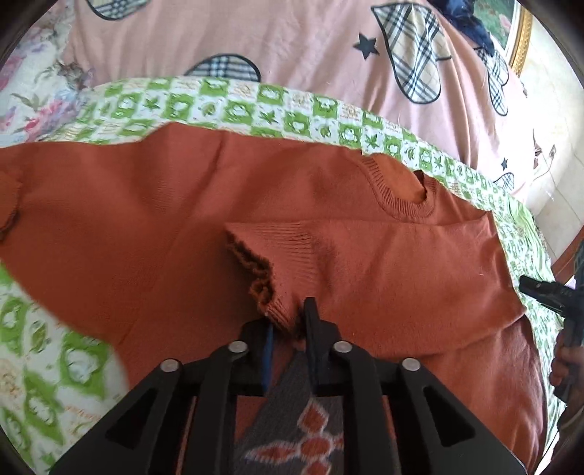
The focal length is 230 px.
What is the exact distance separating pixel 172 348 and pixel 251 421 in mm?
55

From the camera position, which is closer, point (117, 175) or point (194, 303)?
point (194, 303)

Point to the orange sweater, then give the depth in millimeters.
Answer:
(146, 219), 135 millimeters

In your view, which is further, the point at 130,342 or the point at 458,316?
the point at 458,316

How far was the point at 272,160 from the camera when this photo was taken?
0.645 ft

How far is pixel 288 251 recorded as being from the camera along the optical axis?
140 mm

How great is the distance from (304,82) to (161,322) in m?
0.35

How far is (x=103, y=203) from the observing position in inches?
4.90

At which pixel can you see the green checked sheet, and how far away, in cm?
(256, 105), 25.7 cm

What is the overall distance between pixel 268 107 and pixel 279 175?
5.77 inches

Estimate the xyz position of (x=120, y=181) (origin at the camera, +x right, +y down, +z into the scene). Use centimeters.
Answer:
(-13.4, -5.2, 14.0)

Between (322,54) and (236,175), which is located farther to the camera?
(322,54)

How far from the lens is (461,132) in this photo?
32.8 centimetres

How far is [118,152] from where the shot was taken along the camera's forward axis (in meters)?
0.15

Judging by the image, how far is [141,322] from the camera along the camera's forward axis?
9.7cm

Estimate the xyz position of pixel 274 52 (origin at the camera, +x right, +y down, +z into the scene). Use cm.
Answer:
(-1.8, -27.6, 23.3)

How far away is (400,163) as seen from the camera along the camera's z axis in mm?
253

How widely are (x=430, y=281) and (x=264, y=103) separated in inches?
11.48

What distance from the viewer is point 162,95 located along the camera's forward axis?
0.21 m
